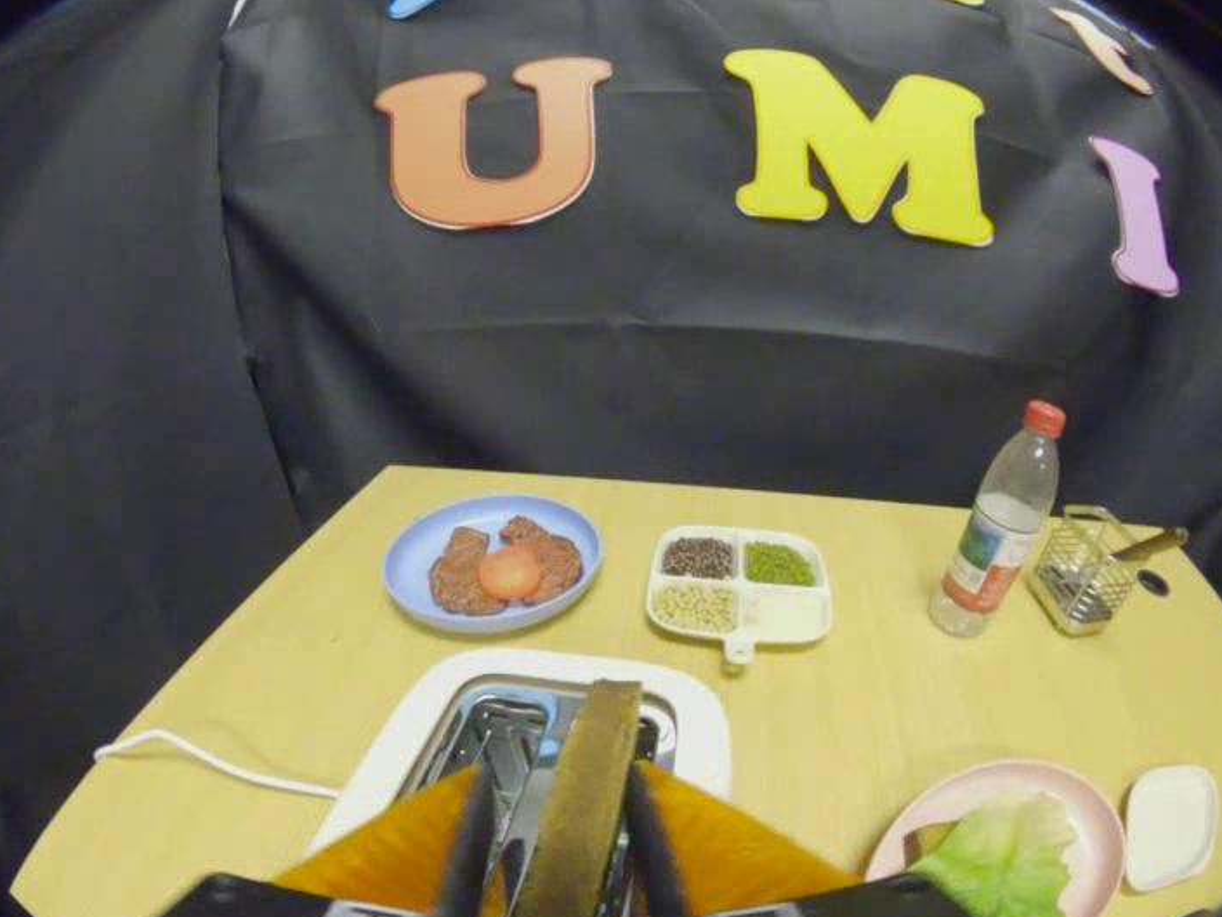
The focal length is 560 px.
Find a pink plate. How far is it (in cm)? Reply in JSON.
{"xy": [962, 792], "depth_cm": 24.8}
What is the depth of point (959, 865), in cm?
19.8
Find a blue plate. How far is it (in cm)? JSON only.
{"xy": [492, 509], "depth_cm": 56.9}
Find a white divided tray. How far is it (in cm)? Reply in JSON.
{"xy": [778, 610], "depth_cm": 43.9}
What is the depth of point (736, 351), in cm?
66.4
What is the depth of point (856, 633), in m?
0.424
